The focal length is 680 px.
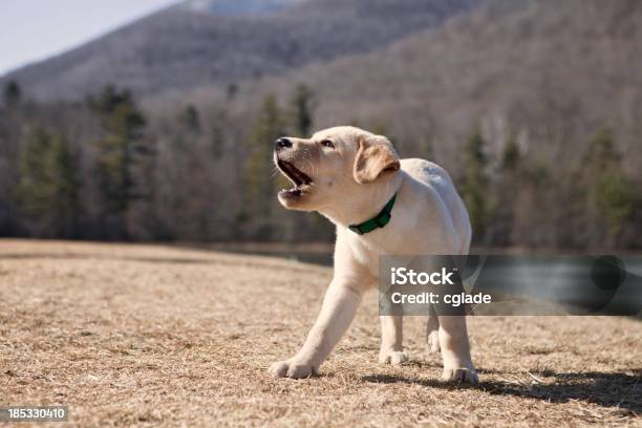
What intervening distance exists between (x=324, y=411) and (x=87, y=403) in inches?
47.5

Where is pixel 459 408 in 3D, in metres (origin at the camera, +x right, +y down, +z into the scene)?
(0.73, 1.03, 3.57)

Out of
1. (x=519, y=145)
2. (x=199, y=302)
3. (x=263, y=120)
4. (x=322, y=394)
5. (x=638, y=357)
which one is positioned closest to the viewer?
(x=322, y=394)

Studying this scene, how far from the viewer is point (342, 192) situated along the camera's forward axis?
4.16 metres

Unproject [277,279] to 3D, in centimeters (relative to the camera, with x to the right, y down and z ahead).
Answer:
(-66, 99, 1023)

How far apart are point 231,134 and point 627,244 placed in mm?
37744

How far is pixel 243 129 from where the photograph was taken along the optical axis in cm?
7038

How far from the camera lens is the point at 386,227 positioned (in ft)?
13.6

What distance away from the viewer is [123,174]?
47.7 m

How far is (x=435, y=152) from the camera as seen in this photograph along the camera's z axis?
54844 mm

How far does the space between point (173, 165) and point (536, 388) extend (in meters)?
54.9

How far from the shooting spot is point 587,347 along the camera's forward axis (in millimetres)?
5934

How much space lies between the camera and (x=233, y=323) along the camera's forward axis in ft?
20.0

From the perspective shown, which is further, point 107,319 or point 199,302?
point 199,302

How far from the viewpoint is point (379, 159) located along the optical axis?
13.3ft

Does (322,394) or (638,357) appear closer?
(322,394)

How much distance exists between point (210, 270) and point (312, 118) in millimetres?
42714

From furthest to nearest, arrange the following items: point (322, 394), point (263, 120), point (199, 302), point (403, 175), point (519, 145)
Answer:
point (519, 145), point (263, 120), point (199, 302), point (403, 175), point (322, 394)

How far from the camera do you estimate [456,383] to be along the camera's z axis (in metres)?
4.09

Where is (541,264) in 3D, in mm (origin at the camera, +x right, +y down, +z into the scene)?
(7875, 1815, 24141)

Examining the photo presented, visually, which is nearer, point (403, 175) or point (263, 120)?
point (403, 175)

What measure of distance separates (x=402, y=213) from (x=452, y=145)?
5767 centimetres

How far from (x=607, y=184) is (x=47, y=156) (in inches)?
1464
